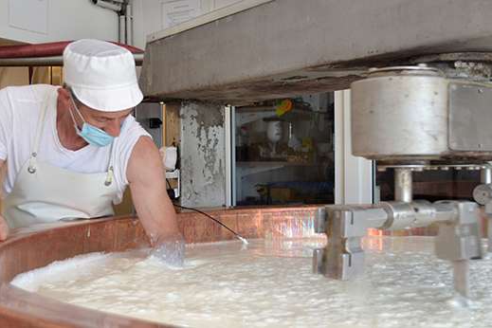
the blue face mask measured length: 0.16 m
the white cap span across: 0.22 m
